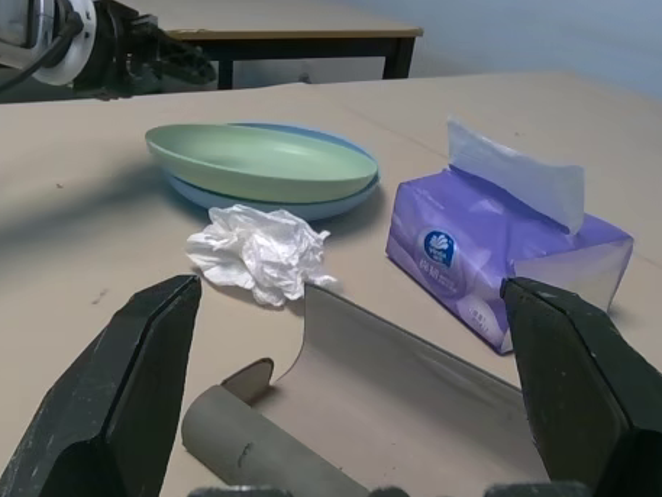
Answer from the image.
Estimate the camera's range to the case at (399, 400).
About 270 millimeters.
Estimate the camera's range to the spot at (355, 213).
About 476 millimeters.
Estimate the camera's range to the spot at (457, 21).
About 1812 millimeters.
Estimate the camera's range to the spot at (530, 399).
About 110 millimeters.
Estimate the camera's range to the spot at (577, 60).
About 1543 millimeters.
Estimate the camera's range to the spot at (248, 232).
About 347 millimeters.
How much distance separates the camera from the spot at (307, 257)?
About 341 millimeters.
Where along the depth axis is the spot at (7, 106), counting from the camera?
About 601 millimeters.
